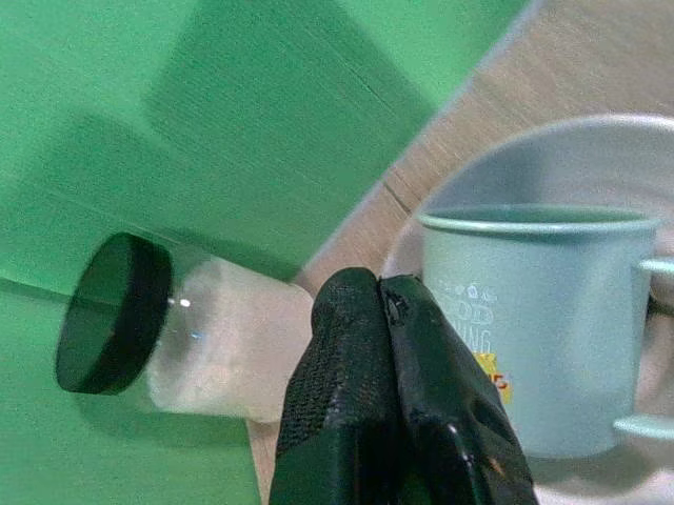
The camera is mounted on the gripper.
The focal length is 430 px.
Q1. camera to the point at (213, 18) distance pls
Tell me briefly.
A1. 8.9 inches from the camera.

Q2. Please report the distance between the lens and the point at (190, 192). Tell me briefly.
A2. 11.3 inches.

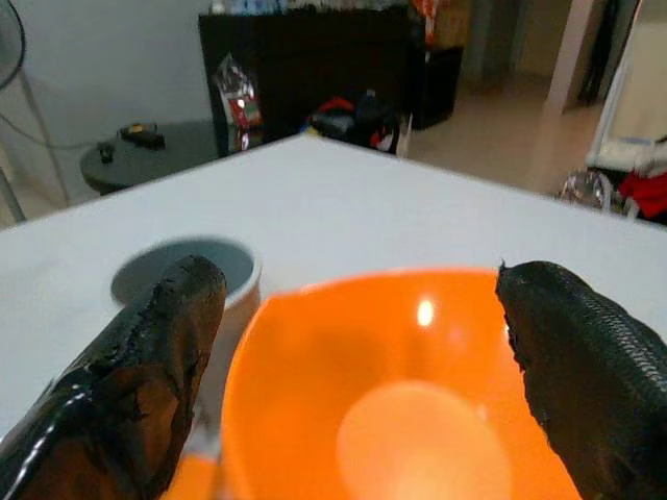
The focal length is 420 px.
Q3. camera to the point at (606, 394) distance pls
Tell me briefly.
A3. 2.5 inches from the camera.

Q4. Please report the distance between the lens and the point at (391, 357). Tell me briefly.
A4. 10.3 inches.

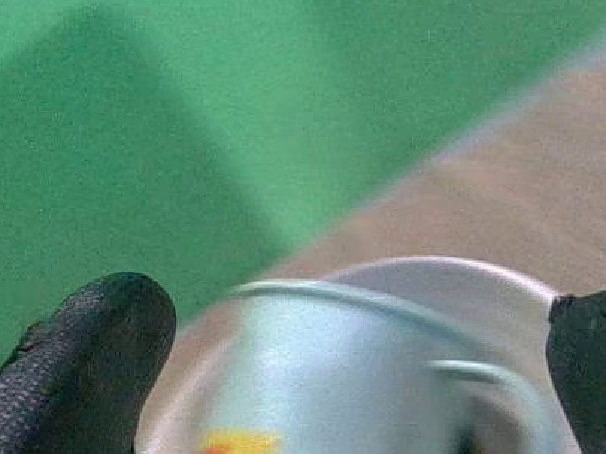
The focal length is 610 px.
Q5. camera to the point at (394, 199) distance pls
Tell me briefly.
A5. 15.5 inches from the camera.

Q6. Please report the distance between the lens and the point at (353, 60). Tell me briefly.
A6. 13.4 inches.

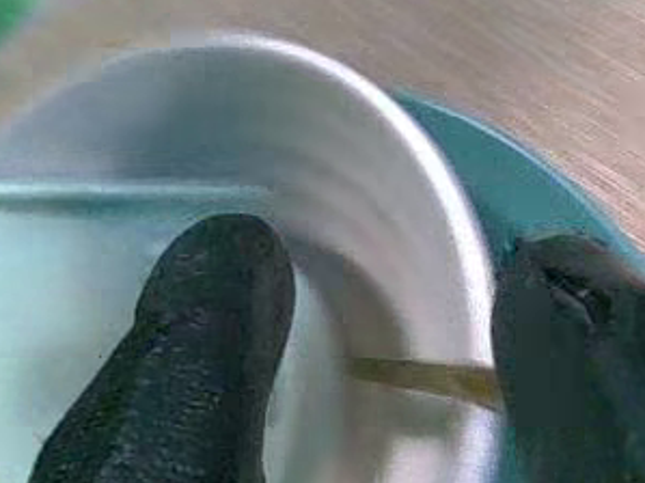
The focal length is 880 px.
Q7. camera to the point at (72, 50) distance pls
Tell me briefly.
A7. 13.4 inches from the camera.

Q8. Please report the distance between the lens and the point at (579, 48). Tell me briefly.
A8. 9.9 inches.

